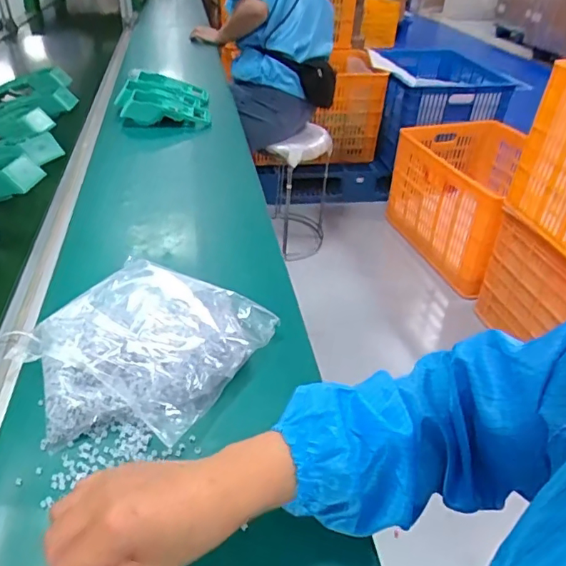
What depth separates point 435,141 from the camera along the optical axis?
2.10 meters

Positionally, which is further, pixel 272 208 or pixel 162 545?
pixel 272 208

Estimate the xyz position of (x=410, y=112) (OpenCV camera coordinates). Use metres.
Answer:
(0.542, -0.731, 2.201)

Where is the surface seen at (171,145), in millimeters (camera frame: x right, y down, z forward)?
(-226, -278, 1014)

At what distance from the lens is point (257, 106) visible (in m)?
1.67

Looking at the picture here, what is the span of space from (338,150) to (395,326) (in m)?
1.03

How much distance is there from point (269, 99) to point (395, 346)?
36.18 inches

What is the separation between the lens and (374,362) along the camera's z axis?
1.69 metres

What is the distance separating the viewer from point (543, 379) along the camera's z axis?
0.31m

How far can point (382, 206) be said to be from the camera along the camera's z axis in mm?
2412

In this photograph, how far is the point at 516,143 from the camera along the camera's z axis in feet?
7.50

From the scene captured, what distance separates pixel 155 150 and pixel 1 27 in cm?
121.1

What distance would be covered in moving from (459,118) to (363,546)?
6.980 feet

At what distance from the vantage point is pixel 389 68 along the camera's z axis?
229.4 centimetres

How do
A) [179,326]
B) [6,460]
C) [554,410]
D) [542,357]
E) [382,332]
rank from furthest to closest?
[382,332]
[179,326]
[6,460]
[542,357]
[554,410]

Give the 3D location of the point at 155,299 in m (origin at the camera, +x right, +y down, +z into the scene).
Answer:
(-0.129, 0.017, 0.502)

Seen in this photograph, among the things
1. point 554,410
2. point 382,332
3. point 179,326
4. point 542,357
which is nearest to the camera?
point 554,410

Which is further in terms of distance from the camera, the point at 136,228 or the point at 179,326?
the point at 136,228

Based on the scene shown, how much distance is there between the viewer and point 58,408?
429 millimetres

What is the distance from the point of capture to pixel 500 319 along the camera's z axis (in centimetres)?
172.9

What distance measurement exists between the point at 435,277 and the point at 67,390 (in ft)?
5.87

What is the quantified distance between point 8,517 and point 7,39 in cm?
192.3
